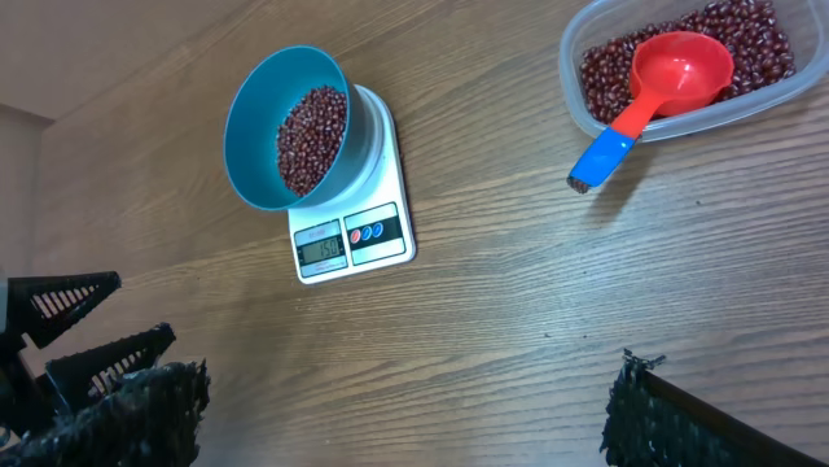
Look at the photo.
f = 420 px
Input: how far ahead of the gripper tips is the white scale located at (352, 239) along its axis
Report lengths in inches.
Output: about 13.5 inches
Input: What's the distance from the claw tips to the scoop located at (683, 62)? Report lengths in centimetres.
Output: about 35.0 centimetres
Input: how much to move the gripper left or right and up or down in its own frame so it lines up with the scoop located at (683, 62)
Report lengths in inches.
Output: right 8.2 inches, up 2.2 inches
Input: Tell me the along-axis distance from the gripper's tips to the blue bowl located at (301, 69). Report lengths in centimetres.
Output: about 40.7 centimetres
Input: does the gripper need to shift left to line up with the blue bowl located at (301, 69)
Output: yes
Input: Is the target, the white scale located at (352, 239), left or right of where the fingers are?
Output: left
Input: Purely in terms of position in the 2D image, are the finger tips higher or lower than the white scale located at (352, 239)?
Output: lower
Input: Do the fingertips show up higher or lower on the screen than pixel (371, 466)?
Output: higher
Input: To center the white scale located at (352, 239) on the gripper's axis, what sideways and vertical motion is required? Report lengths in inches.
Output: left 2.6 inches, down 5.1 inches
